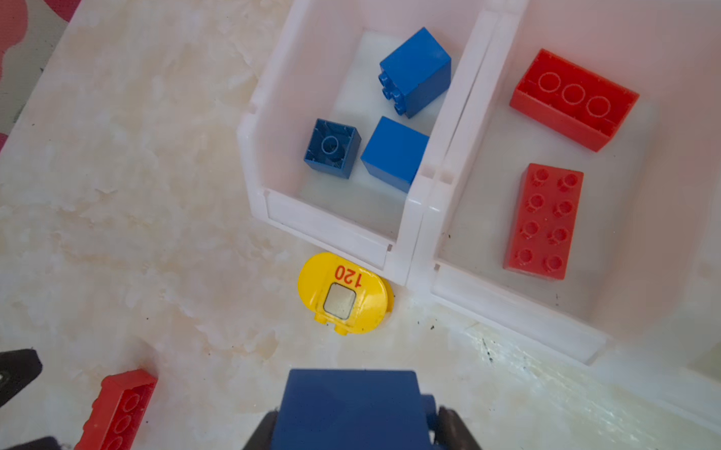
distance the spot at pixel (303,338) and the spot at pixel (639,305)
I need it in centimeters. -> about 20.5 cm
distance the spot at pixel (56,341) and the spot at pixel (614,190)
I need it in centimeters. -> about 46.3 cm
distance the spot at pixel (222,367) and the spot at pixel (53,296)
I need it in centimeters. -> about 19.0 cm
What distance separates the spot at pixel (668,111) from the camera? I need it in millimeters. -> about 216 mm
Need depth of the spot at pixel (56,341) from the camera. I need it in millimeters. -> about 304 mm
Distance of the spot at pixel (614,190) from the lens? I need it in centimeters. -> about 22.2 cm
